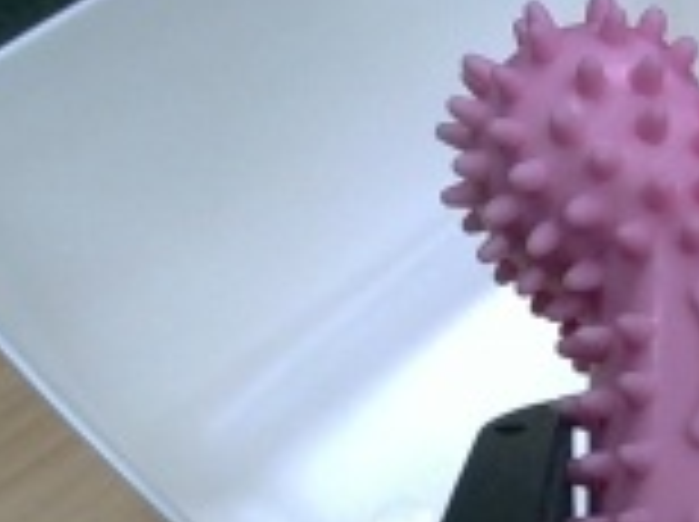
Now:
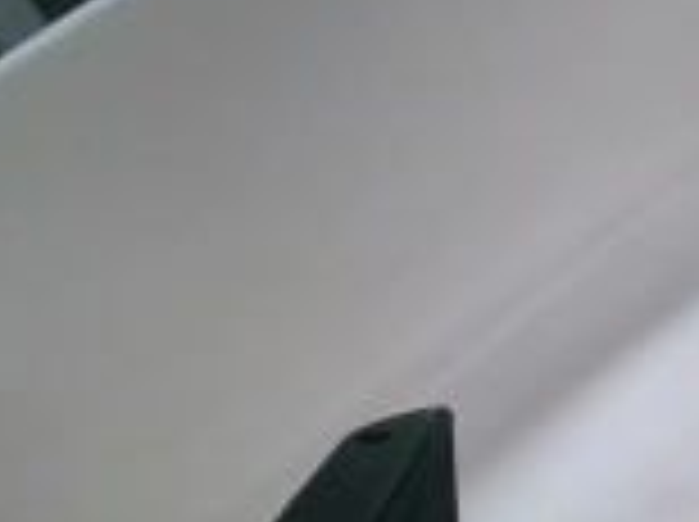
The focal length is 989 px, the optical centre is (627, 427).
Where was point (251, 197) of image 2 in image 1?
[237, 119]
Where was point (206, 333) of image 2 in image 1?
[200, 223]
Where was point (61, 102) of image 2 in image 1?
[122, 30]
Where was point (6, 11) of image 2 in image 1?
out of view
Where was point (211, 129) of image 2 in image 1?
[213, 63]
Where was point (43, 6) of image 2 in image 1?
out of view
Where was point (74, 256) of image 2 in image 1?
[119, 145]
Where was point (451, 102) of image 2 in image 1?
[379, 62]
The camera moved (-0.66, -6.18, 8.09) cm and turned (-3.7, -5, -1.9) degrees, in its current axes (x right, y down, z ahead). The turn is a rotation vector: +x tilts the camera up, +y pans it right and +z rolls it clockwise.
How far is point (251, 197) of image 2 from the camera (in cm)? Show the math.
Same point in image 1: (237, 119)
Lens distortion: small
Corrected for the turn = (237, 119) rotated by (3.7, 5, 1.9) degrees = (337, 46)
Shift in y = 46 - 197 = -151 px
Pixels from centre = 46 - 427 = -381 px
Depth = (focal length * move down - pixels from centre * move ahead) / shift = (989 * (-6.18) - (-381) * 8.09) / (-151) = (-6112.02 - (-3082.29)) / (-151) = -3029.73 / (-151) = 20.1 cm
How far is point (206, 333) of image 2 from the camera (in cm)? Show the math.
Same point in image 1: (200, 223)
Lens distortion: small
Corrected for the turn = (200, 223) rotated by (3.7, 5, 1.9) degrees = (301, 151)
Shift in y = 151 - 333 = -182 px
Pixels from centre = 151 - 427 = -276 px
Depth = (focal length * move down - pixels from centre * move ahead) / shift = (989 * (-6.18) - (-276) * 8.09) / (-182) = (-6112.02 - (-2232.84)) / (-182) = -3879.18 / (-182) = 21.3 cm
